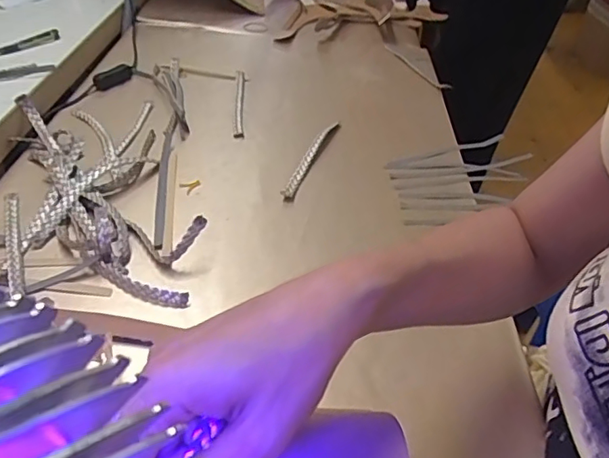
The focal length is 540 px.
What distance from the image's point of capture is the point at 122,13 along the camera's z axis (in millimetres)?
930

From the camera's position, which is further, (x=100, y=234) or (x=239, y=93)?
(x=239, y=93)

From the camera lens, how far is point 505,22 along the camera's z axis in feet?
3.604

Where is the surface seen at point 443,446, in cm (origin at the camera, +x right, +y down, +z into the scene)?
(10.0, 15.6, 38.8)

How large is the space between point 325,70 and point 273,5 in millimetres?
318

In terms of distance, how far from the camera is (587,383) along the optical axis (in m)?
0.260

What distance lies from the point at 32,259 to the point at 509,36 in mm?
1016

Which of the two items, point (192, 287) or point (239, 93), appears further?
point (239, 93)

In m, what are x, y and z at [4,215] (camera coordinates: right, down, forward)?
(-0.295, -0.013, 0.531)

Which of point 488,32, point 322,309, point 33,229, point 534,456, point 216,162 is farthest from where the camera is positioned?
point 488,32

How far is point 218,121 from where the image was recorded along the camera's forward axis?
711 mm

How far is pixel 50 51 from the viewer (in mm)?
804

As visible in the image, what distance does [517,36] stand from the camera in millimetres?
1145

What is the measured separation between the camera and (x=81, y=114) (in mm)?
692

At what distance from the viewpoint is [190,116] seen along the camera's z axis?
70.4 cm

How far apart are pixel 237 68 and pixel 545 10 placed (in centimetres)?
74.4

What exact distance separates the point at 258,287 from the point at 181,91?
1.262ft

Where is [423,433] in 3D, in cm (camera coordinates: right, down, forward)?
(8.7, 14.9, 39.3)

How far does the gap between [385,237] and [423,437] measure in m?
0.224

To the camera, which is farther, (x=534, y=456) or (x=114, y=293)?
(x=114, y=293)

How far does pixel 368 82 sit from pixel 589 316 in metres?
0.643

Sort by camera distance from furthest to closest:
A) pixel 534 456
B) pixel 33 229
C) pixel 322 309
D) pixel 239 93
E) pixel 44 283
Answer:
pixel 239 93 > pixel 33 229 > pixel 44 283 > pixel 534 456 > pixel 322 309

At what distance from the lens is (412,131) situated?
29.87 inches
